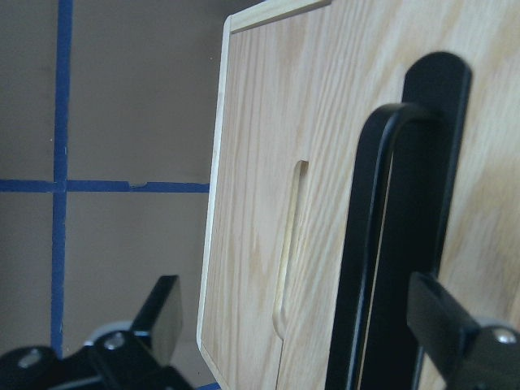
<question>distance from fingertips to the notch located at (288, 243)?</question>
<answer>~88 millimeters</answer>
